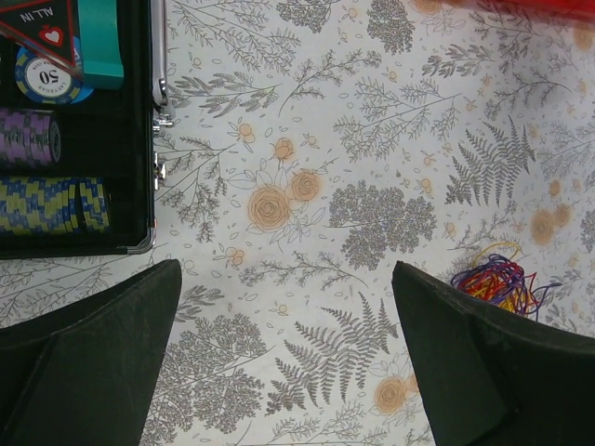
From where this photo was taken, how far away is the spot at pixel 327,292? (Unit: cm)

35.3 cm.

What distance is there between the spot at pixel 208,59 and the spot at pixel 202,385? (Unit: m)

Straight line: 0.278 m.

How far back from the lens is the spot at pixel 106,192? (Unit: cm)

25.2 cm.

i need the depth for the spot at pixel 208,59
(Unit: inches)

Looks like 12.0 in.

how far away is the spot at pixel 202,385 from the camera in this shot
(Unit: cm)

The depth is 31.1 cm.

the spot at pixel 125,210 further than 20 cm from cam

Yes

